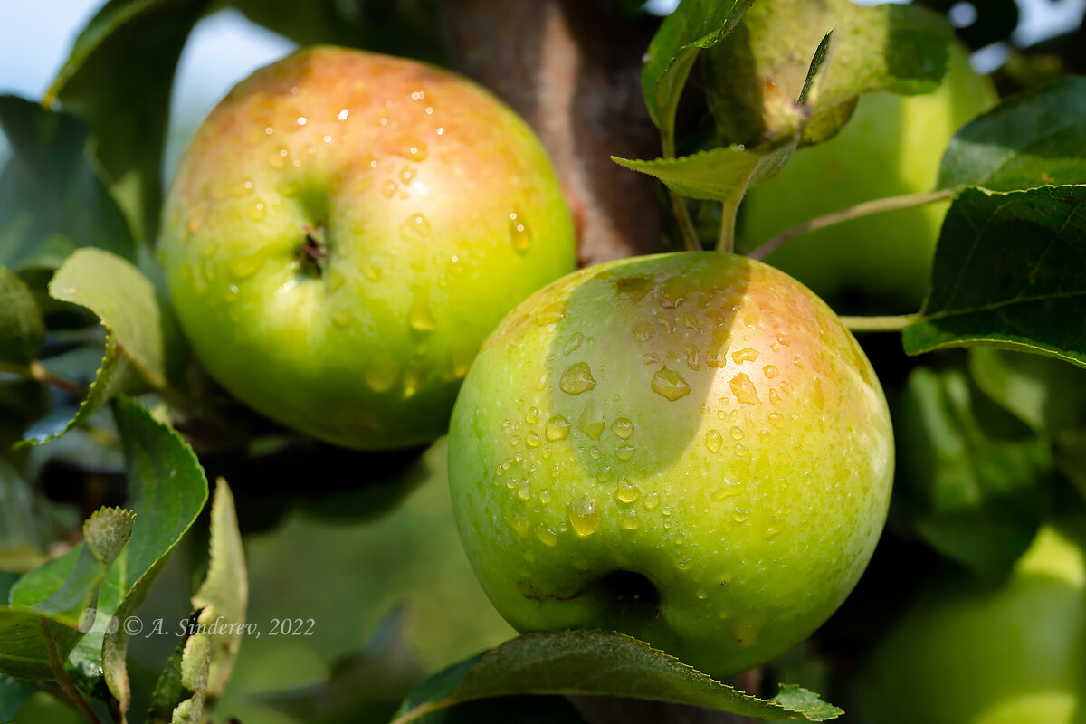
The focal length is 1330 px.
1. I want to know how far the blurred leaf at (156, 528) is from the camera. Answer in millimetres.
237 mm
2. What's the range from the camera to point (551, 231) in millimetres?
255 mm
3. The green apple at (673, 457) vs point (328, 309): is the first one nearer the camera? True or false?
True
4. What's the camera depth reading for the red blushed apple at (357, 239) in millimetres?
242 mm
